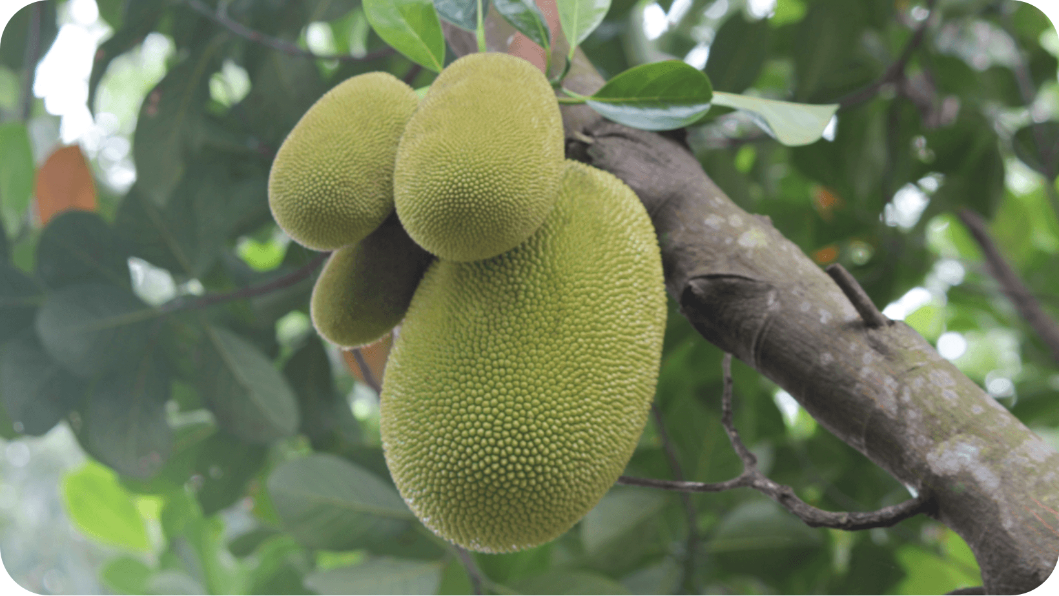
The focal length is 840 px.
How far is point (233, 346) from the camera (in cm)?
104.8
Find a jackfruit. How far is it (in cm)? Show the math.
Location: (529, 371)
Edges: (443, 536), (628, 188)
Size in pixels = sqrt((628 - 443)^2 + (536 - 188)^2) = 394 px
Actual size ≈ 31.8 cm
Distance from the camera = focal length * actual size / size in pixels = 840 * 31.8 / 394 = 67.8 cm
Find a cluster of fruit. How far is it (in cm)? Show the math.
Location: (489, 290)
Edges: (388, 74), (570, 523)
Size in pixels = sqrt((570 - 388)^2 + (523 - 74)^2) = 484 px
Actual size ≈ 39.7 cm
Distance from the camera = focal length * actual size / size in pixels = 840 * 39.7 / 484 = 68.9 cm
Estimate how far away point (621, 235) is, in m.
0.742
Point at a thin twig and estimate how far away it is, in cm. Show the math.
Location: (786, 490)
Edges: (620, 478), (932, 513)
Size in pixels = sqrt((932 - 620)^2 + (513 - 478)^2) = 314 px
Actual size ≈ 27.3 cm
Distance from the camera = focal length * actual size / size in pixels = 840 * 27.3 / 314 = 73.0 cm
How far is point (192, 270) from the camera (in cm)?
103.2
